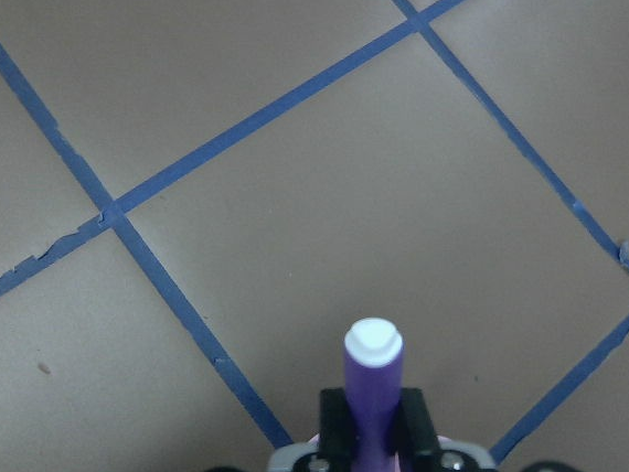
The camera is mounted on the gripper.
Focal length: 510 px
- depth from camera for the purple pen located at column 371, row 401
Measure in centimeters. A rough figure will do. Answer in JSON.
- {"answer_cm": 14}
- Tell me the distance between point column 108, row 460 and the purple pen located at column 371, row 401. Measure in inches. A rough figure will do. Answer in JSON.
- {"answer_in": 7}
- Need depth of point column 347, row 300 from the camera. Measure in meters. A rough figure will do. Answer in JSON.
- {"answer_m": 0.30}
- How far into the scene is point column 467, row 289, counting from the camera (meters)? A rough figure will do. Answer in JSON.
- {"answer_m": 0.31}
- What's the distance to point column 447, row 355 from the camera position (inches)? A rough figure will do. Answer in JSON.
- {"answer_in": 12}
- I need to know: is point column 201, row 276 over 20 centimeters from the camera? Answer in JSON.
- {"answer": true}
